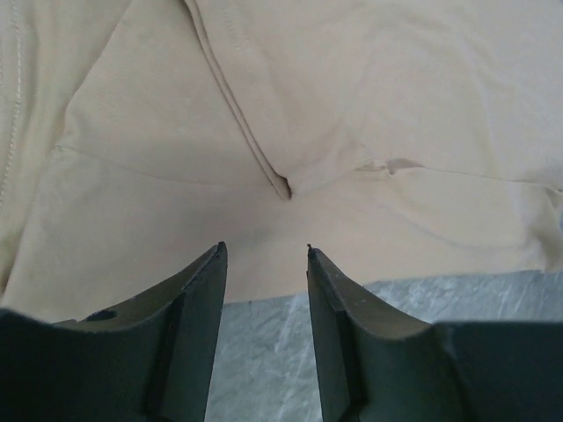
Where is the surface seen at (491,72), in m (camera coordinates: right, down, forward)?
(0.221, -0.147, 0.356)

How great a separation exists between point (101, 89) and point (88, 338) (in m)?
0.165

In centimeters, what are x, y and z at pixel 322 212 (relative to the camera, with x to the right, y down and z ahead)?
(3.2, -0.1, 26.1)

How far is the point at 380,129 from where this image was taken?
28.1 cm

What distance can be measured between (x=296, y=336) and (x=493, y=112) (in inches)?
12.49

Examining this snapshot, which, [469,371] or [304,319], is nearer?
[469,371]

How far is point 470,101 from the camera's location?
0.342 metres

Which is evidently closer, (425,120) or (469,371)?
(469,371)

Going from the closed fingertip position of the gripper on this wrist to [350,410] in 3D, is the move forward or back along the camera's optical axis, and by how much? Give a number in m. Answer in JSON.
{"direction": "back", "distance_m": 0.080}

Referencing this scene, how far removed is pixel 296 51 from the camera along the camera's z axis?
230 mm

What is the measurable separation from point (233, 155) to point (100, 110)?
7.7cm

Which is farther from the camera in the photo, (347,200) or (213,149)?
(347,200)

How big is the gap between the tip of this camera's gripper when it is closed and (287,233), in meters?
0.097

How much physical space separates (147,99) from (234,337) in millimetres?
159

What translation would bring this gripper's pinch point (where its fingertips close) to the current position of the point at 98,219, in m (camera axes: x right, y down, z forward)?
(-0.090, -0.014, 0.032)

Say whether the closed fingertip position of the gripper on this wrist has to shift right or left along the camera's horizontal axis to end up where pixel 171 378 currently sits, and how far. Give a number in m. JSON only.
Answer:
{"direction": "left", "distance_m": 0.019}

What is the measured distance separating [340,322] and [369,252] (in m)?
0.230

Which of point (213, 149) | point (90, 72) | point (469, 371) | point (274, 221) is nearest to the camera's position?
point (469, 371)

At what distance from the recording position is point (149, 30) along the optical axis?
0.181m

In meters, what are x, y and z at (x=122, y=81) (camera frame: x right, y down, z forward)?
(-0.082, -0.069, 0.178)

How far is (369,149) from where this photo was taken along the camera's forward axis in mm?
278

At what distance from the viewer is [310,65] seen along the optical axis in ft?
0.777

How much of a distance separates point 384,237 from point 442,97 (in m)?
0.143

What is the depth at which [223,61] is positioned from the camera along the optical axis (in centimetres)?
20.4

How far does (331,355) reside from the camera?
0.268ft

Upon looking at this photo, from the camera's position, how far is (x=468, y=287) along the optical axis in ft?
1.286

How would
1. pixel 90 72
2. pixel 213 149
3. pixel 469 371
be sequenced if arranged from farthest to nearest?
pixel 213 149
pixel 90 72
pixel 469 371
